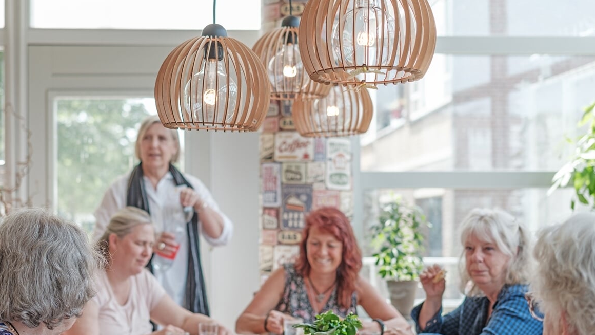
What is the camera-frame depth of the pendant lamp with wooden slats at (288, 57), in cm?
298.6
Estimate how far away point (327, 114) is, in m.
3.31
